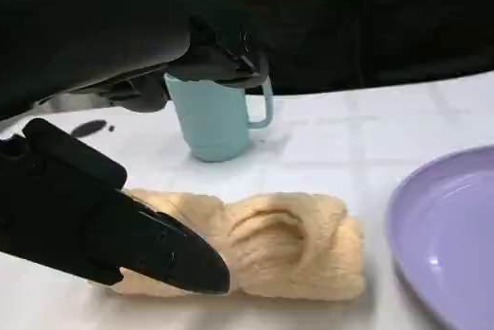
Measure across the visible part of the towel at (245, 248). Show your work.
Actual size ≈ 5.6 cm
Edge pixels: (244, 292), (247, 198)
Size in the image = √((247 − 244)² + (292 − 198)²) = 94 px
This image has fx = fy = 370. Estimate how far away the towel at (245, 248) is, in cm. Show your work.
Depth = focal length × actual size ÷ size in the image = 370 × 5.6 ÷ 94 = 22.0 cm
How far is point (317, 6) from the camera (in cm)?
88.7
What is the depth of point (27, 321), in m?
0.268
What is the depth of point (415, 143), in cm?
35.2
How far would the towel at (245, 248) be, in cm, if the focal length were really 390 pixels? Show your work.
Depth = focal length × actual size ÷ size in the image = 390 × 5.6 ÷ 94 = 23.2 cm
